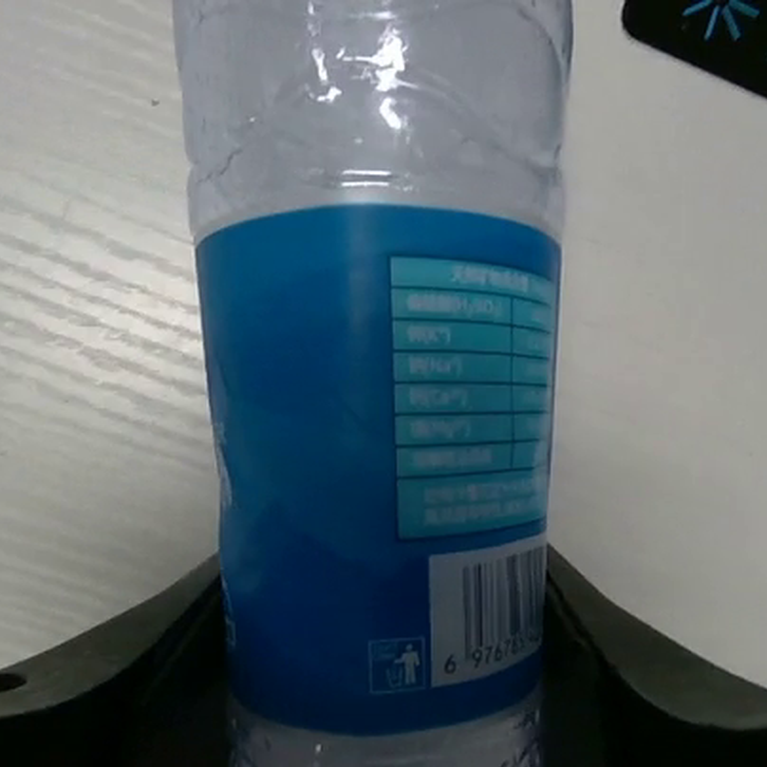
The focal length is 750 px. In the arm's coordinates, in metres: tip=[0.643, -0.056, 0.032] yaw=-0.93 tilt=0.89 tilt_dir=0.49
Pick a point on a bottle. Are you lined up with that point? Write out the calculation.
Bottle: at (373, 141)
Going straight down, the gripper lands at: (394, 549)
Gap right in the picture ≈ -0.011 m
Gap up in the picture ≈ 0.056 m
Picture right, in the arm's axes = (cos(yaw), sin(yaw)) = (cos(-0.93), sin(-0.93)) = (0.598, -0.802)
Picture up, in the arm's axes = (-sin(yaw), cos(yaw)) = (0.802, 0.598)
Move = gap right · picture right + gap up · picture up = -0.011 · (0.598, -0.802) + 0.056 · (0.802, 0.598) = (0.038, 0.042) m
New position = tip + move = (0.643, -0.056) + (0.038, 0.042) = (0.681, -0.014) m
Length of the move = √(0.038² + 0.042²) = 0.057 m
Lined up (within 0.02 m)? 0.057 ≥ 0.02, so no
